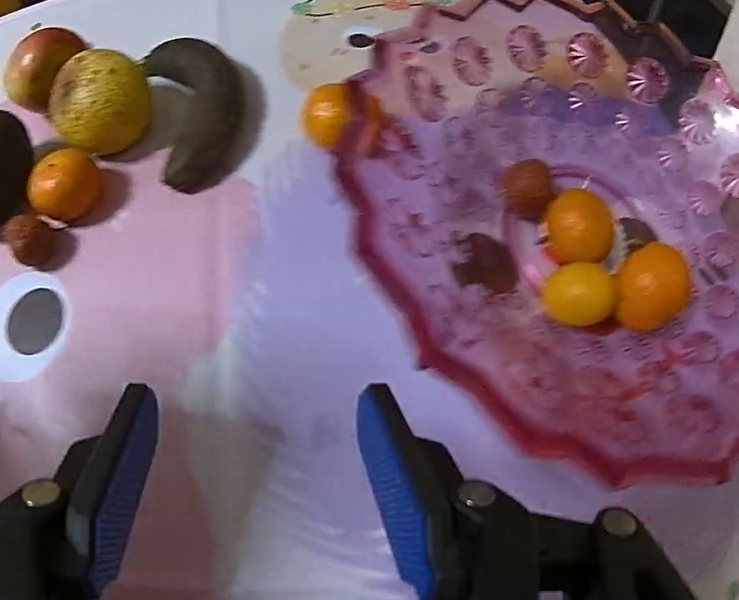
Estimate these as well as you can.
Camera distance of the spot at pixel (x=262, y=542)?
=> ~20.3 cm
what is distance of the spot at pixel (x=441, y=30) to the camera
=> ~24.7 cm
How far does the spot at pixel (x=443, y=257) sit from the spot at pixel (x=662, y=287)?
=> ~11.0 cm
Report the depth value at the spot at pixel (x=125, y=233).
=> ~26.2 cm
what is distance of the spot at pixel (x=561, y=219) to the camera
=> ~23.5 cm
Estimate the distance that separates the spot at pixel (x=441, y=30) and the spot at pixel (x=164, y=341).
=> ~22.2 cm
